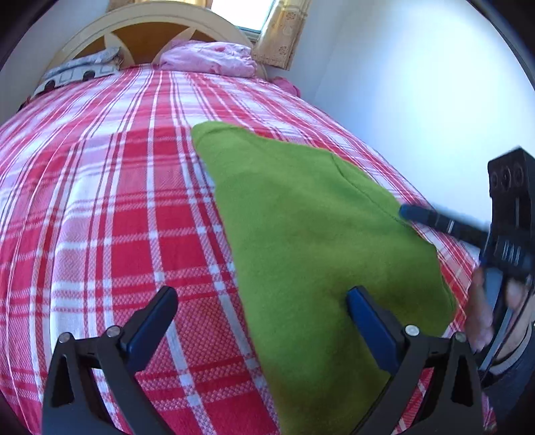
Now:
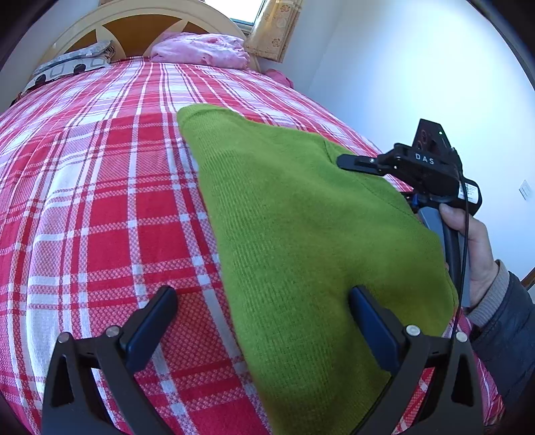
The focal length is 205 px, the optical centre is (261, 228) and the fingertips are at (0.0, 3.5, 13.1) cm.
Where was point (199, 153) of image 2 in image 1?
[214, 171]
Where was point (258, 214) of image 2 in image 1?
[269, 228]
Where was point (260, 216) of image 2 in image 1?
[270, 230]
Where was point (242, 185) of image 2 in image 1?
[254, 201]
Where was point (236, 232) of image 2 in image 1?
[248, 243]
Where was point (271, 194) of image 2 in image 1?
[280, 209]
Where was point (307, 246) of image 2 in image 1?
[311, 255]
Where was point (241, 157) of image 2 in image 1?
[253, 175]
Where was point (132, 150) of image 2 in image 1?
[149, 164]
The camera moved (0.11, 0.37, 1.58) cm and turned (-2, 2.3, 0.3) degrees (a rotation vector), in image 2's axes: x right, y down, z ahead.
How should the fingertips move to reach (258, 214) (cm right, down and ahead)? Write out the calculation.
Same point in image 1: (269, 228)
Lens distortion: small
Corrected for the turn = (269, 228) rotated by (2, -2.3, -0.3) degrees = (261, 221)
Parallax in y = 221 - 214 = 7 px, too small to triangulate
Depth ≈ 12.4 cm
Right of the camera = (x - centre x) · depth / focal length = (258 - 261) · 12.4 / 205 = -0.2 cm
Down from the camera = (y - centre y) · depth / focal length = (214 - 228) · 12.4 / 205 = -0.8 cm
Offset = (right, down, depth) - fingertips = (-0.2, -0.8, 12.4) - (0.0, 3.5, 13.1) = (-0.2, -4.3, -0.7) cm
Is that point where the fingertips would close? no
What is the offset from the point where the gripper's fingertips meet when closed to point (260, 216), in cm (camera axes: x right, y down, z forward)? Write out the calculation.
Same point in image 1: (270, 230)
Lens distortion: small
Corrected for the turn = (270, 230) rotated by (2, -2.3, -0.3) degrees = (262, 223)
Parallax in y = 223 - 216 = 7 px, too small to triangulate
Depth ≈ 12.3 cm
Right of the camera = (x - centre x) · depth / focal length = (260 - 261) · 12.3 / 205 = -0.1 cm
Down from the camera = (y - centre y) · depth / focal length = (216 - 228) · 12.3 / 205 = -0.7 cm
Offset = (right, down, depth) - fingertips = (-0.1, -0.7, 12.3) - (0.0, 3.5, 13.1) = (-0.1, -4.2, -0.8) cm
Is that point where the fingertips would close? no
